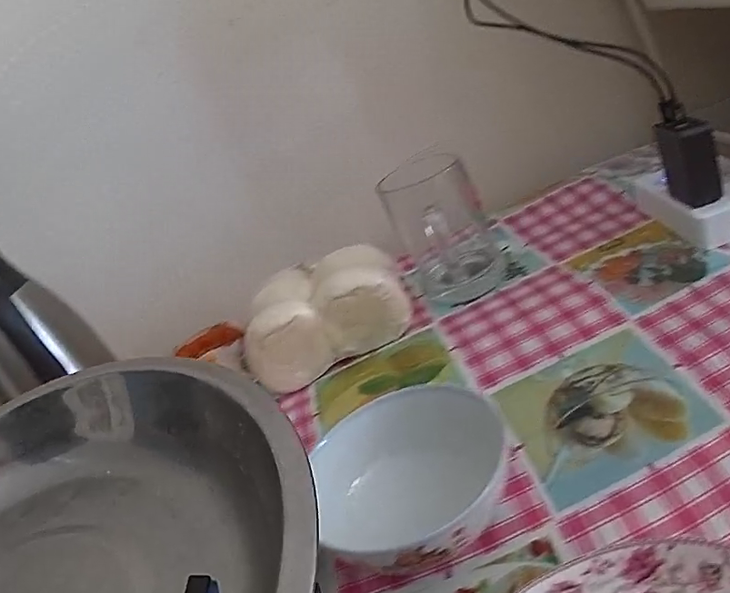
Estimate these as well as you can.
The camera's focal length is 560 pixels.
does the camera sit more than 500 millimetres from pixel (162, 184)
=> yes
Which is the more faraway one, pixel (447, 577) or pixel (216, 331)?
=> That's pixel (216, 331).
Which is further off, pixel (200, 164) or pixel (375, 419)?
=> pixel (200, 164)
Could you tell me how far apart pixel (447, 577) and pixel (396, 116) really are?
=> Just about 516 millimetres.
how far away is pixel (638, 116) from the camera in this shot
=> 667 millimetres or so.
